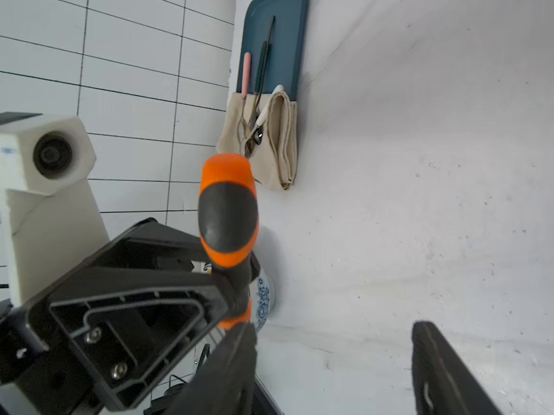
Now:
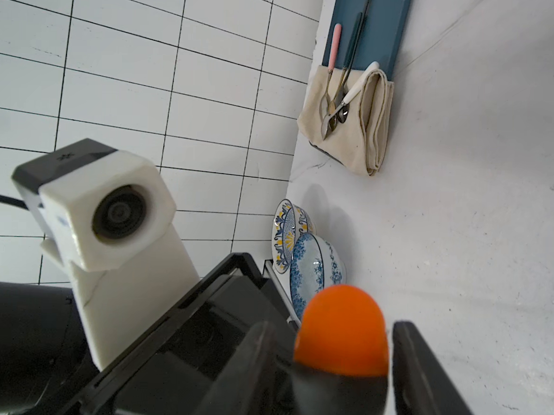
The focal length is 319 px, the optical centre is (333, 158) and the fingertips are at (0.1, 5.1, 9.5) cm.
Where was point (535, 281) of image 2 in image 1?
[414, 254]
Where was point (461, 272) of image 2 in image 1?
[364, 261]
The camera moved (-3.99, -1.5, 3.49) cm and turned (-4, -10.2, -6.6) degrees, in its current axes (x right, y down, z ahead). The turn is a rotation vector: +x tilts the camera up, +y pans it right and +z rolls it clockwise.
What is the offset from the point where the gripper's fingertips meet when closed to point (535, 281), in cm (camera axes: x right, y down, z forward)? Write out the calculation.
Same point in image 1: (414, 254)
Lens distortion: small
Without the rotation = (414, 254) rotated by (4, 10.2, 6.6) degrees = (464, 247)
Parallax in x = 464 - 535 = -71 px
Pixels from centre = 464 - 333 = 131 px
Depth = (focal length * move right - pixels from centre * move ahead) / parallax = (319 * (-3.99) - 131 * 3.49) / (-71) = (-1272.81 - 457.19) / (-71) = -1730 / (-71) = 24.4 cm
Right of the camera ~ 15.5 cm
Down from the camera ~ 8.8 cm
From the fingertips = (right, down, depth) - fingertips = (15.5, 8.8, 24.4) - (0.1, 5.1, 9.5) = (15.4, 3.7, 14.9) cm
Would closing now pinch that exact spot? no
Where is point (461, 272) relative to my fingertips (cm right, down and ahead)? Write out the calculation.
Same point in image 1: (364, 261)
Lens distortion: small
Without the rotation = (364, 261) rotated by (4, 10.2, 6.6) degrees = (410, 246)
Parallax in x = 410 - 461 = -51 px
Pixels from centre = 410 - 333 = 77 px
Depth = (focal length * move right - pixels from centre * move ahead) / parallax = (319 * (-3.99) - 77 * 3.49) / (-51) = (-1272.81 - 268.73) / (-51) = -1541.54 / (-51) = 30.2 cm
Right of the camera ~ 12.2 cm
Down from the camera ~ 10.2 cm
From the fingertips = (right, down, depth) - fingertips = (12.2, 10.2, 30.2) - (0.1, 5.1, 9.5) = (12.1, 5.1, 20.7) cm
Would closing now pinch that exact spot? no
